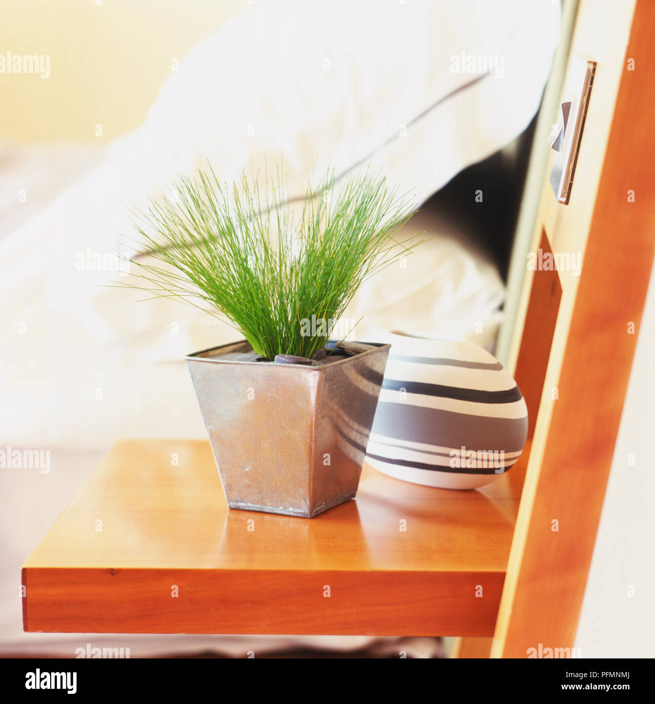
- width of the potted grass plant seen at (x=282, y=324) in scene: 18.3 centimeters.
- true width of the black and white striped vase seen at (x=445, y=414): 12.7 centimeters.
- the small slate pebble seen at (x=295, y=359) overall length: 2.8 centimeters.
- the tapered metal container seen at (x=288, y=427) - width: 11.1 centimeters.
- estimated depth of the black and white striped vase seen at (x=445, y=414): 71.1 centimeters.
